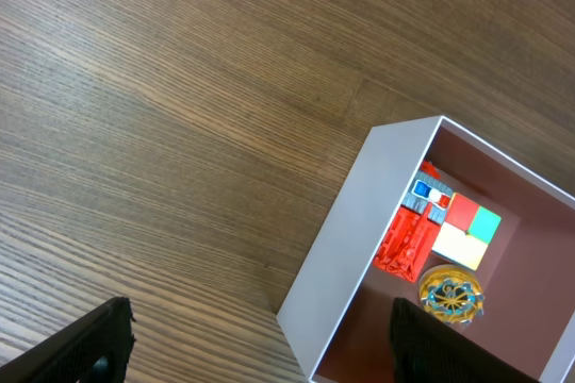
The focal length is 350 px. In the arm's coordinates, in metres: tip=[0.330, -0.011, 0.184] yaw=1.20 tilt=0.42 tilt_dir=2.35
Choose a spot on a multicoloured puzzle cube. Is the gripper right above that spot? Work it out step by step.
Multicoloured puzzle cube: at (471, 222)
Spot straight below the gripper: (219, 214)
Error right in the image ≈ 0.194 m
Error up in the image ≈ -0.003 m
Image right, in the arm's axes = (cos(yaw), sin(yaw)) = (cos(1.20), sin(1.20)) = (0.362, 0.932)
Image up, in the arm's axes = (-sin(yaw), cos(yaw)) = (-0.932, 0.362)
Move = error right × image right + error up × image up = 0.194 × (0.362, 0.932) + (-0.003) × (-0.932, 0.362) = (0.073, 0.180) m
Target = tip + move = (0.330, -0.011) + (0.073, 0.180) = (0.403, 0.169) m
Length of the move = √(0.073² + 0.180²) = 0.194 m
Lined up (within 0.02 m)? 0.194 ≥ 0.02, so no
